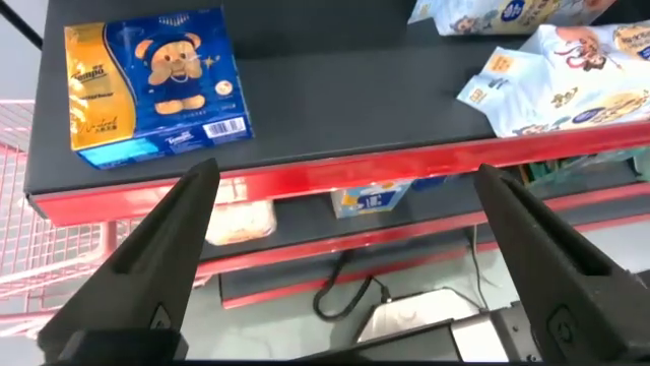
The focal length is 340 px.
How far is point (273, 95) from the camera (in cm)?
38.5
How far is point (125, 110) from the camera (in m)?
0.308
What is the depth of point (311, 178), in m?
0.368
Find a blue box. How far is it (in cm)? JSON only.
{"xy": [371, 198], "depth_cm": 67.2}
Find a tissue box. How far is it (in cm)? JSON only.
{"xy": [158, 107], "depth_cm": 31.1}
